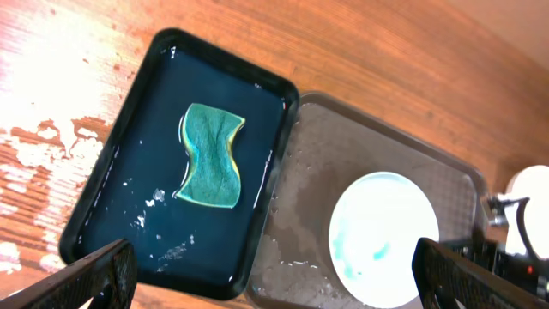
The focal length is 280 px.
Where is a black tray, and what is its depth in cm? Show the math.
Position in the image: (129, 172)
Edges: (143, 283), (246, 62)
Apparent size = sqrt((246 - 143)^2 + (283 - 62)^2) = 244 px
True size: about 27.4 cm
Distance = focal length * true size / apparent size = 280 * 27.4 / 244 = 31.4 cm
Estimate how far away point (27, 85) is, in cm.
29.2
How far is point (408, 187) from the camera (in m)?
0.433
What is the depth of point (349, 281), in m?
0.381
